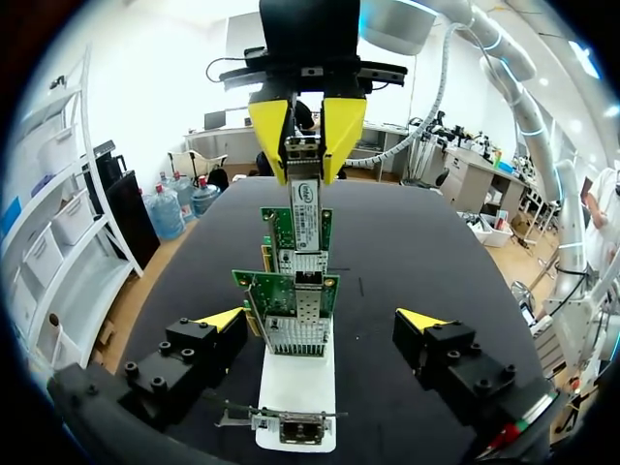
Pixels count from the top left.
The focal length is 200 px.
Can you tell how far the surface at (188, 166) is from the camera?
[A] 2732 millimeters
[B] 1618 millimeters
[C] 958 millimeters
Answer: B
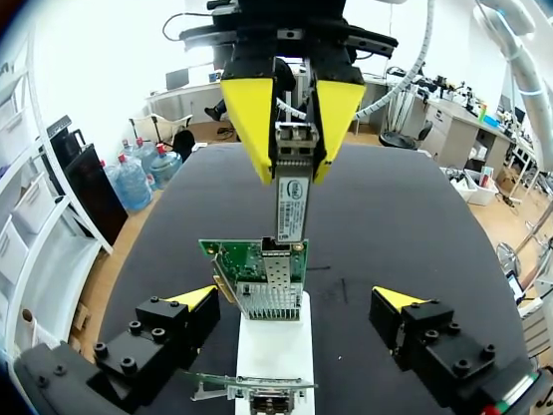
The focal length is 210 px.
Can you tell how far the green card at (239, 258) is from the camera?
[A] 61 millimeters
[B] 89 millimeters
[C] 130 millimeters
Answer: C
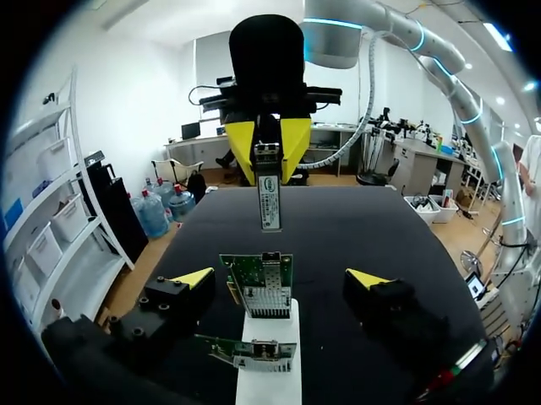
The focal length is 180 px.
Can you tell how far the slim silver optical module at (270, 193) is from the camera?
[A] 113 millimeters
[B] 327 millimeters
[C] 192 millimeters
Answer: A
